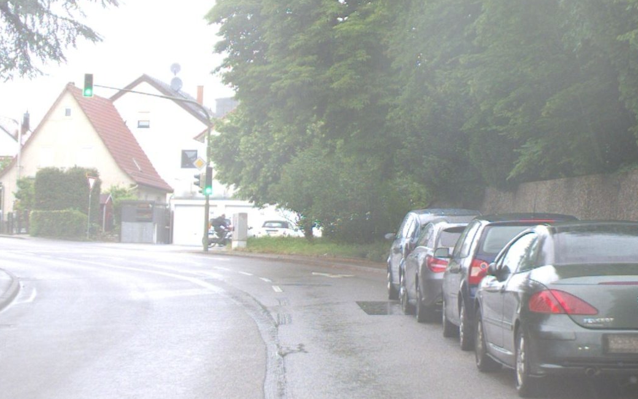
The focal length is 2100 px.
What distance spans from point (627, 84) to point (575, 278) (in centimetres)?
2009

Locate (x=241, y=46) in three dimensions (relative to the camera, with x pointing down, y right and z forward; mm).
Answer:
(-4791, -2434, 66483)

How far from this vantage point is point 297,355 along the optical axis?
21.5m

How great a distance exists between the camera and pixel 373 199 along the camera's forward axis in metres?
75.0

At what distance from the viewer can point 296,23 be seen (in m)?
62.5

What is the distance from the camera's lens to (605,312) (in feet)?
53.3

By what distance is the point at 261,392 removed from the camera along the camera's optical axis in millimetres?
17480

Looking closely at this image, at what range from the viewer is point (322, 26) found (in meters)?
62.6

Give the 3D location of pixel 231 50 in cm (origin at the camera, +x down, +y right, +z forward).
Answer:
(-467, -277, 6653)

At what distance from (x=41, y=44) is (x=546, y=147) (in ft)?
54.0

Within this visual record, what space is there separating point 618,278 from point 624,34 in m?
16.2

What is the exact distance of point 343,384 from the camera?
60.7ft

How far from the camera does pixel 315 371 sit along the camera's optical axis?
64.8ft

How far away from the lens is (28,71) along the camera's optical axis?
53.8 metres

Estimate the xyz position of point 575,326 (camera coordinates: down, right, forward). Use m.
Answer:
(0.98, 1.98, 16.23)
